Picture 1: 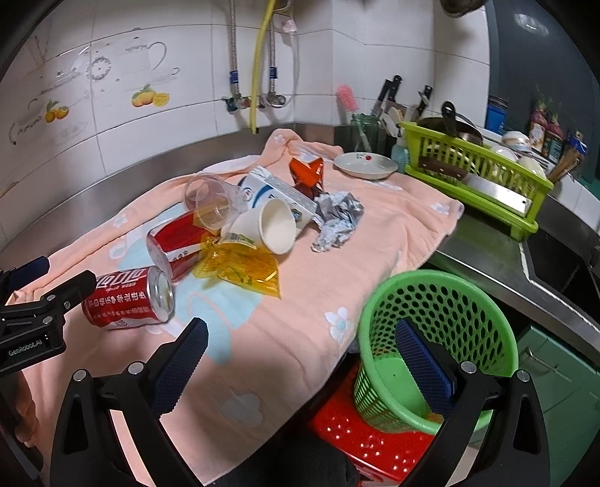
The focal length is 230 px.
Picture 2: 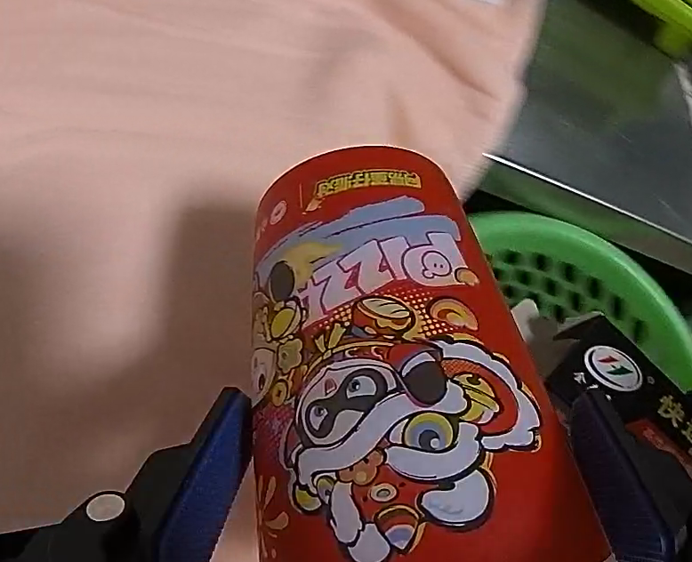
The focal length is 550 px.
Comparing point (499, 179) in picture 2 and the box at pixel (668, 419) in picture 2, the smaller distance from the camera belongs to the box at pixel (668, 419) in picture 2.
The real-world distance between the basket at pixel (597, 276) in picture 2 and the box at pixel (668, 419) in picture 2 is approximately 190 mm.
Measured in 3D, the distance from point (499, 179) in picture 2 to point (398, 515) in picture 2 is 252 mm.
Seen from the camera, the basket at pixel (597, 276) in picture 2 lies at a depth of 342 mm.
